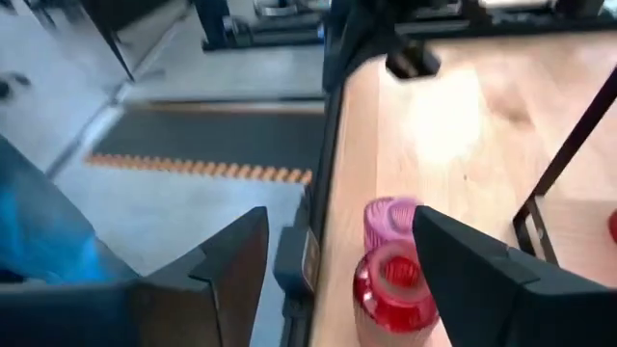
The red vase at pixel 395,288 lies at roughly 15.4 cm from the camera.
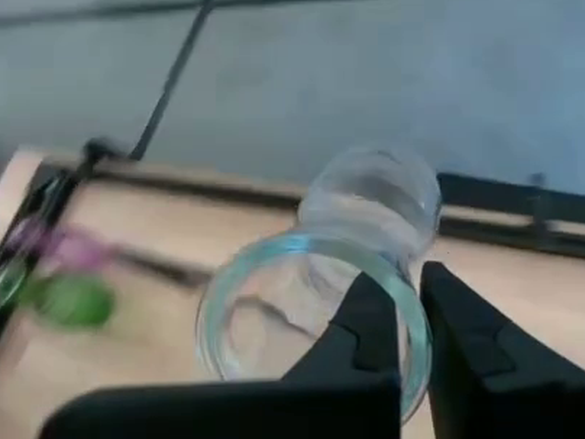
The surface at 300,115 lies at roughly 174.1 cm from the camera.
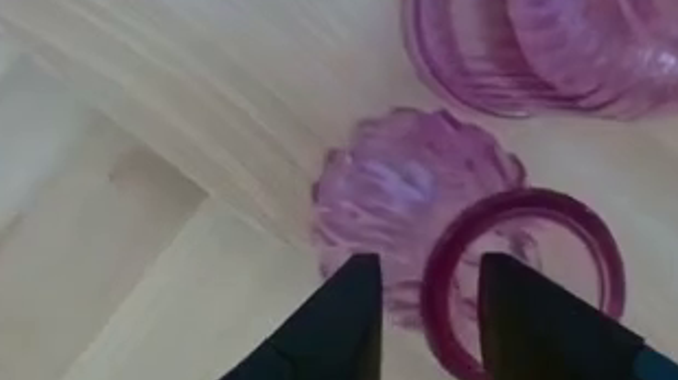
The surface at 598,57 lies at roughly 13.5 cm from the camera.
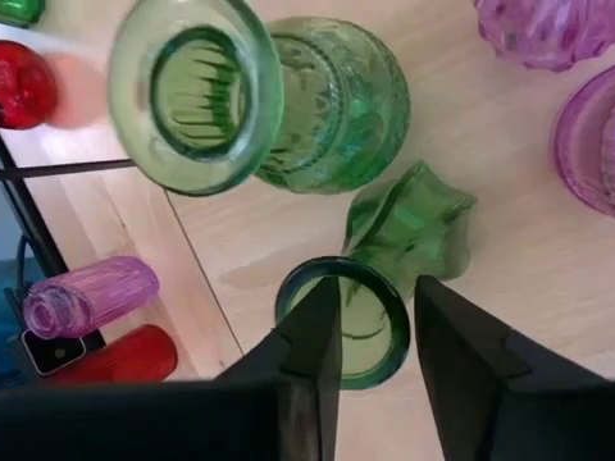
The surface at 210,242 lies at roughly 27.5 cm from the camera.
